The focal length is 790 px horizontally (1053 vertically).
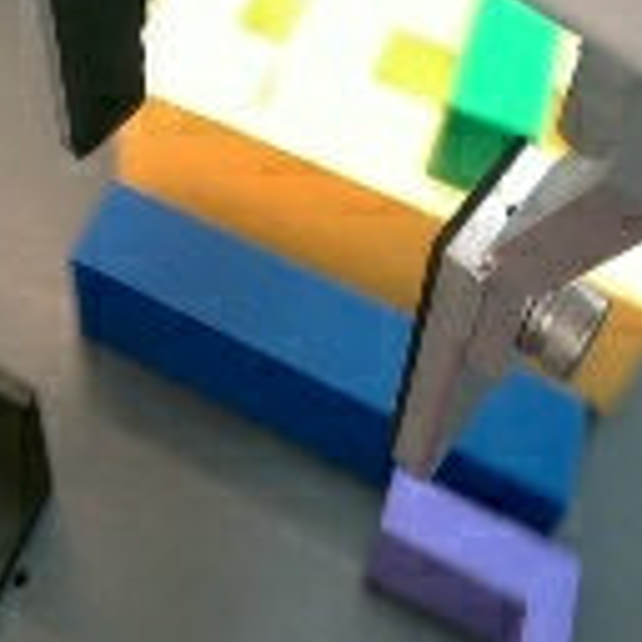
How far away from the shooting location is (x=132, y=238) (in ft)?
1.026

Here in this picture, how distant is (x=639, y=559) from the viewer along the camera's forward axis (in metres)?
0.320

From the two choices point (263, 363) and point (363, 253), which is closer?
point (263, 363)

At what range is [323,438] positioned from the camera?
313 millimetres

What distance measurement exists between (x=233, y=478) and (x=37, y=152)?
0.167 m

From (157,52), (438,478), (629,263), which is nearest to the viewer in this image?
(438,478)

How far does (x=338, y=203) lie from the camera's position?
333 millimetres

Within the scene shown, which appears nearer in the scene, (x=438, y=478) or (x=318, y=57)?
(x=438, y=478)

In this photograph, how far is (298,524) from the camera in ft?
0.996

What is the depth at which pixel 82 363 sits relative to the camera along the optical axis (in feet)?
1.061

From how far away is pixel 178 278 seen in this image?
30.6 centimetres

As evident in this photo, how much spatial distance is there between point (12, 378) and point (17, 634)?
0.070 m

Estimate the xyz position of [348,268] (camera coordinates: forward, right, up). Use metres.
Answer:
(0.351, 0.011, 0.017)

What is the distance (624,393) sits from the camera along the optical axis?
35.9 centimetres

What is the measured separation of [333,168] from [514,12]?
89 millimetres

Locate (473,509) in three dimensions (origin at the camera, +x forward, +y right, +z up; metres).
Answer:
(0.285, 0.053, -0.050)

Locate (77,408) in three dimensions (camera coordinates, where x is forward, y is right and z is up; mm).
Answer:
(313, -100, -27)

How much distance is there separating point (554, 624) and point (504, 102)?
14.5 cm

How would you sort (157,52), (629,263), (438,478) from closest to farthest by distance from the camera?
1. (438,478)
2. (629,263)
3. (157,52)

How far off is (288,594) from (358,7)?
0.680ft

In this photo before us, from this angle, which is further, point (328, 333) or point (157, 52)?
point (157, 52)

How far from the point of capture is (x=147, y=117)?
340 mm

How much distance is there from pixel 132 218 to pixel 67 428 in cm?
7.0
